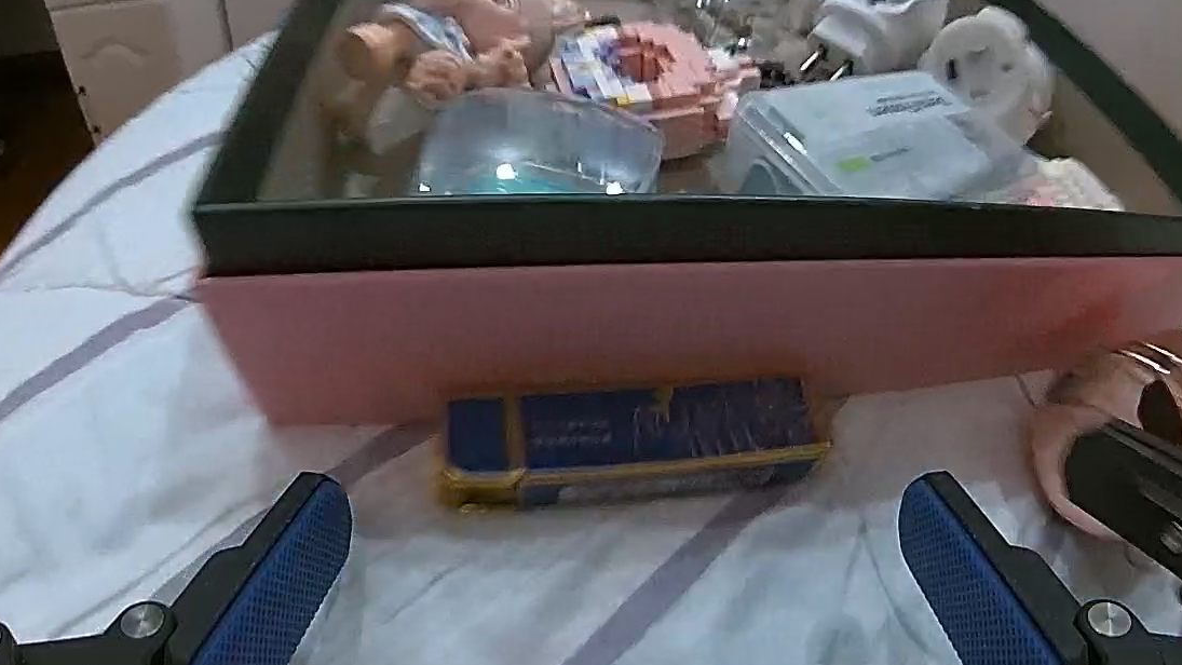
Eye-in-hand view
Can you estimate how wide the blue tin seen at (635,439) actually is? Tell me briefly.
Roughly 2.0 cm.

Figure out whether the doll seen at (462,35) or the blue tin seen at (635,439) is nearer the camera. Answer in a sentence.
Pretty sure it's the blue tin.

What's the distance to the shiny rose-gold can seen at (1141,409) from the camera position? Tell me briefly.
13.7 cm from the camera.

